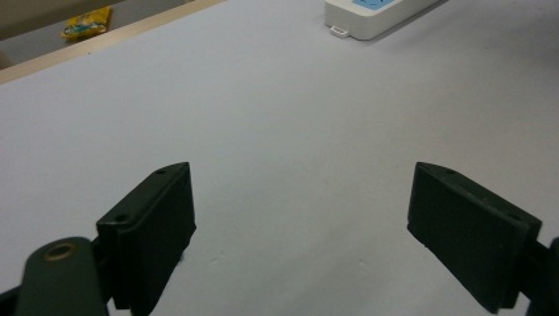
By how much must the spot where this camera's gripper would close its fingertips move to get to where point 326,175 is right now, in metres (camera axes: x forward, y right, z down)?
(0.095, 0.024, 0.005)

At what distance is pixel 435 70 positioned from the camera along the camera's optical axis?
27.6 centimetres

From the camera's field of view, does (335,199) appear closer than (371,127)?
Yes

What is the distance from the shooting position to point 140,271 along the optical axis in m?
0.07

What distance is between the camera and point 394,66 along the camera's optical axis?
28.6 cm

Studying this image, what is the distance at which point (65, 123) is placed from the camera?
0.897 feet

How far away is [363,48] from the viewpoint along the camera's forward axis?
311 millimetres

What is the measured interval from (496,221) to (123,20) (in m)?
2.61

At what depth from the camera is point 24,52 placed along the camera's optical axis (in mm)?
1956

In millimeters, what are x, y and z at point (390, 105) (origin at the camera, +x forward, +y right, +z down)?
(250, 97, -46)

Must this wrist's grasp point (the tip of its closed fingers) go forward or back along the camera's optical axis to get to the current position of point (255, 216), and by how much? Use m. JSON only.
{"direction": "forward", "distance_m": 0.079}

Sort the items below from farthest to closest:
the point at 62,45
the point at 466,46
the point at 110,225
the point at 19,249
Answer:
1. the point at 62,45
2. the point at 466,46
3. the point at 19,249
4. the point at 110,225

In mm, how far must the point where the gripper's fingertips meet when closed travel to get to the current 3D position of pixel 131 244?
67

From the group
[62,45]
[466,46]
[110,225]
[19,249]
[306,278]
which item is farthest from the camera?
[62,45]

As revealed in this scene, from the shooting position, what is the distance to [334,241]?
17.7 centimetres

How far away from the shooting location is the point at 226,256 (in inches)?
6.98

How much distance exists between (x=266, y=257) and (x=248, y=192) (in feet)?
0.16

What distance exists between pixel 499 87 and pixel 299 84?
0.584 feet

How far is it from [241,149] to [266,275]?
0.10 m

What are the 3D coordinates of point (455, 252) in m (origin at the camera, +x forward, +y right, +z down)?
(0.081, 0.050, 0.027)

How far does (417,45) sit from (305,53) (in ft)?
0.40

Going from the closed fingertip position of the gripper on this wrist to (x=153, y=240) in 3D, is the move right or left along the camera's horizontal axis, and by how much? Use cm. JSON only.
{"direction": "left", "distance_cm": 4.1}

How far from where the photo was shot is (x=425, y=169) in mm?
89

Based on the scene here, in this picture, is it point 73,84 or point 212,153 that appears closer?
point 212,153

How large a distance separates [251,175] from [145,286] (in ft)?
0.49

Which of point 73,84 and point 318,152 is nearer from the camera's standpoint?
point 318,152

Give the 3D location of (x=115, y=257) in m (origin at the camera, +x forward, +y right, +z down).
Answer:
(0.065, -0.037, 0.023)
